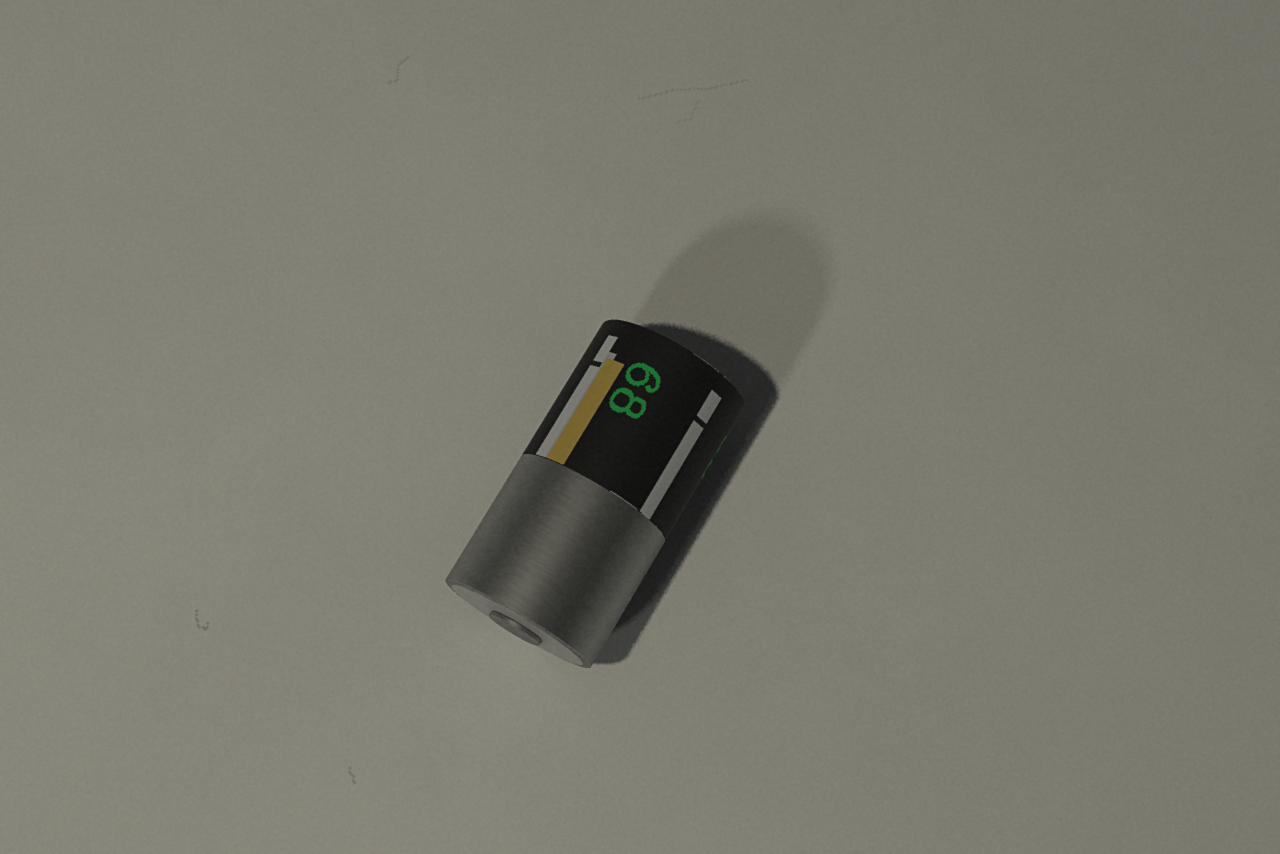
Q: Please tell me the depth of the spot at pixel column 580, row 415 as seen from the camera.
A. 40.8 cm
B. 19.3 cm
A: A
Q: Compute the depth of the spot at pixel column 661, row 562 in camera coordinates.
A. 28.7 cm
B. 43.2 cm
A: B
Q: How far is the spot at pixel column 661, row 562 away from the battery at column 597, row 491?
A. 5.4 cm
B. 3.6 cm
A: B
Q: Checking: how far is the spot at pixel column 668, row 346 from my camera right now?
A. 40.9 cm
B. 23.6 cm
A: A
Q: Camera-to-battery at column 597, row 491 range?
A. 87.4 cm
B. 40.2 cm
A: B
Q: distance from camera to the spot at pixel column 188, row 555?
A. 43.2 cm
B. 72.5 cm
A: A
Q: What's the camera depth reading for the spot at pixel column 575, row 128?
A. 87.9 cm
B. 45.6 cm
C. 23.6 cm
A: B
